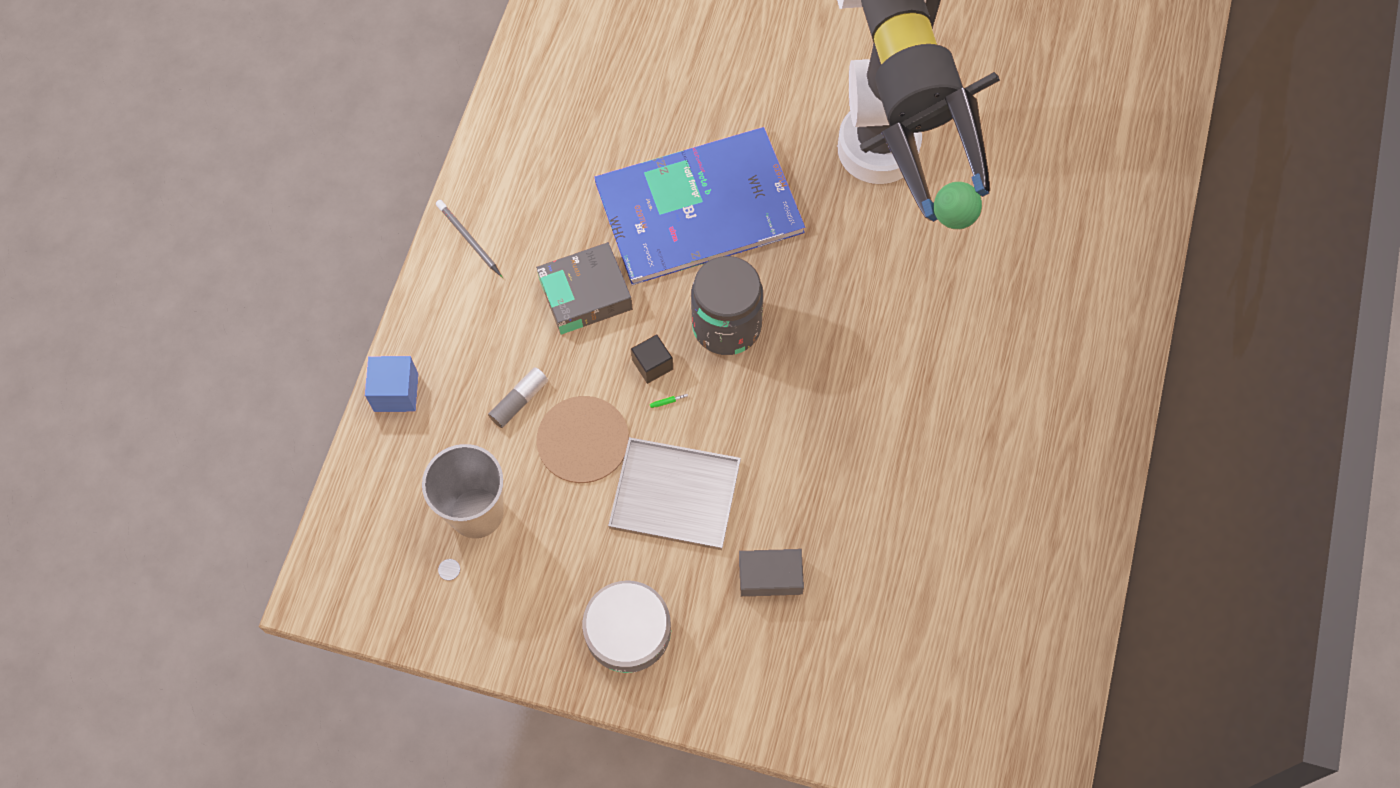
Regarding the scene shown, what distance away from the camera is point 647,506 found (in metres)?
1.547

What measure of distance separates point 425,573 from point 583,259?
37.1 centimetres

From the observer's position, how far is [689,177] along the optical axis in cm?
168.5

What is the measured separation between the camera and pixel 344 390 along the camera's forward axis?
89.36 inches

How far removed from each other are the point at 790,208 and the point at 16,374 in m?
1.295

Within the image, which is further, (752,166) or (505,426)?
(752,166)

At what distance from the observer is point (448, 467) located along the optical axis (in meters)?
1.500

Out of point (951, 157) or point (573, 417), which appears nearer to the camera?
point (573, 417)

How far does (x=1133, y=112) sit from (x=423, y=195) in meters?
1.144

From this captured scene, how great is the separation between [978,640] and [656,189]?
0.596 metres

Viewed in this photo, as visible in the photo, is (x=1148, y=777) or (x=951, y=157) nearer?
(x=1148, y=777)

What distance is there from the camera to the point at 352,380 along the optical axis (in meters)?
2.276

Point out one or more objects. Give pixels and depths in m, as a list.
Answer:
- tray (675,493): 1.552 m
- coaster (582,439): 1.575 m

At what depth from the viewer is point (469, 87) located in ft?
8.124

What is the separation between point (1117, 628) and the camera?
1.495 m

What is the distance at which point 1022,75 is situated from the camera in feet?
5.733

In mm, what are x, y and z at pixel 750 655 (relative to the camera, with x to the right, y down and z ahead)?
(49, 255, 1489)

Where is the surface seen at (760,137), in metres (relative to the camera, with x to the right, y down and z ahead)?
(0.068, -0.287, 1.704)
